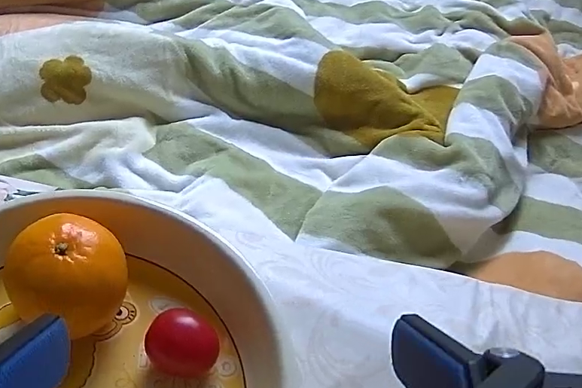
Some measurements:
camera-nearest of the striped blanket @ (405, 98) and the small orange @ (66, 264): the small orange
